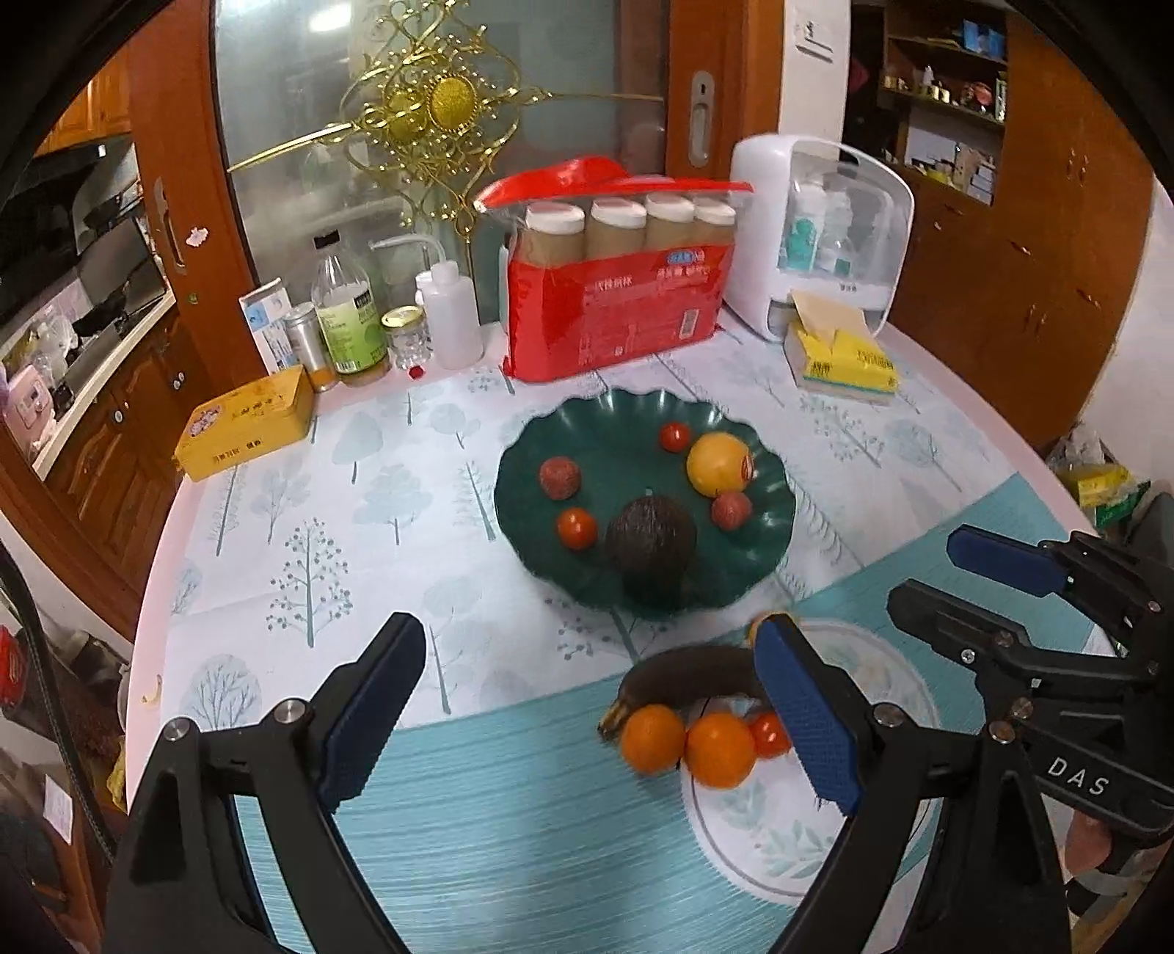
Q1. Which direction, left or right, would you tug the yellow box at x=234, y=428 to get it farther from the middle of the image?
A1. Left

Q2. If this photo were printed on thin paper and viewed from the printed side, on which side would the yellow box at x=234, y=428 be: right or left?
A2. Left

